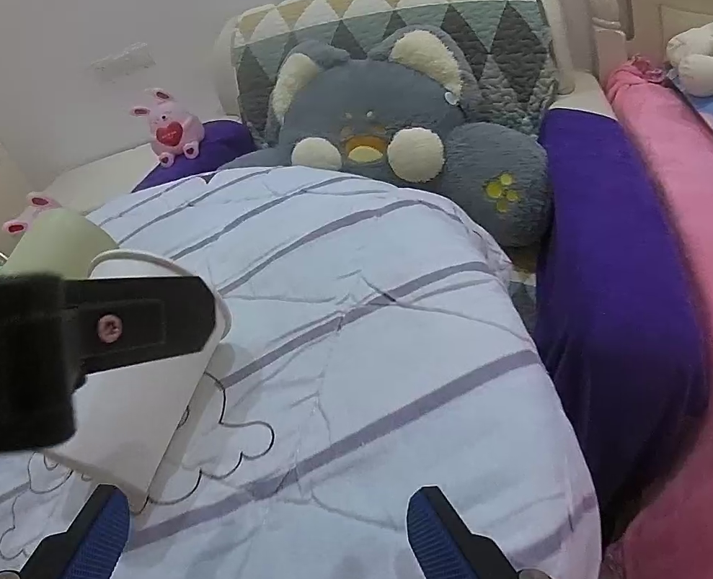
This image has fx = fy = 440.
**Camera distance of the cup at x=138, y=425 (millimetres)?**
approximately 142 millimetres

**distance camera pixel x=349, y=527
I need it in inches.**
approximately 5.1 inches

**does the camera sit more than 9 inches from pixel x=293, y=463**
no

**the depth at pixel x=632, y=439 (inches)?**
approximately 13.7 inches

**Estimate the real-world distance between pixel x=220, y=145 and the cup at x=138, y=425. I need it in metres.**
approximately 0.801 metres

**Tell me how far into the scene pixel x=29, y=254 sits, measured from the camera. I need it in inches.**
approximately 8.2 inches

